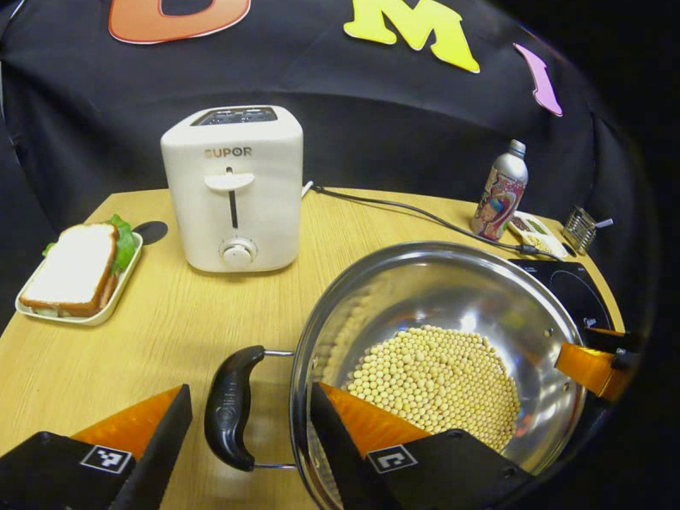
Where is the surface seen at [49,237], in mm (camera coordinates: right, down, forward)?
(-570, -59, 319)

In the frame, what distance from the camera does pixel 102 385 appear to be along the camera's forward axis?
0.126 meters

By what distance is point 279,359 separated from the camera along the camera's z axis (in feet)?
0.631

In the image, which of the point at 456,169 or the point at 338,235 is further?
the point at 456,169

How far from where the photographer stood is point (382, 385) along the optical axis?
18.1 centimetres

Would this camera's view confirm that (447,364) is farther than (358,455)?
Yes

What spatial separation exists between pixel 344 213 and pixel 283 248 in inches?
6.51

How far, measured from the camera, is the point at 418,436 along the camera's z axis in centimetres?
8.7

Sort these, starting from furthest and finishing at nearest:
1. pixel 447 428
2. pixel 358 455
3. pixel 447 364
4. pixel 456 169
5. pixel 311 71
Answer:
pixel 456 169, pixel 311 71, pixel 447 364, pixel 447 428, pixel 358 455

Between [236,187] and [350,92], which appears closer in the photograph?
[236,187]

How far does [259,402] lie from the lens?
159 mm

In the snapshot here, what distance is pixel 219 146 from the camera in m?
0.168

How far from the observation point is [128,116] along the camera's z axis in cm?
32.1

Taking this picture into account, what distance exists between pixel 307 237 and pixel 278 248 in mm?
87

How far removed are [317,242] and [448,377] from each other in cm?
21.8

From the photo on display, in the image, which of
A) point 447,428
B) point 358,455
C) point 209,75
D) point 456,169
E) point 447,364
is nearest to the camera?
point 358,455

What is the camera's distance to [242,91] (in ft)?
1.262

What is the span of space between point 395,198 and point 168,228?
356 millimetres

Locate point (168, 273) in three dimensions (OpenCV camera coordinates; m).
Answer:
(-0.169, 0.019, 0.235)

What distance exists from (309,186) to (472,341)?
343 mm

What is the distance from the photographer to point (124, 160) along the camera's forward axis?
366mm

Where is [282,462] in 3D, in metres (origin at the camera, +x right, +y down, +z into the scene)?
(-0.024, 0.150, 0.127)

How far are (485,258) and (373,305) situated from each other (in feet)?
0.382
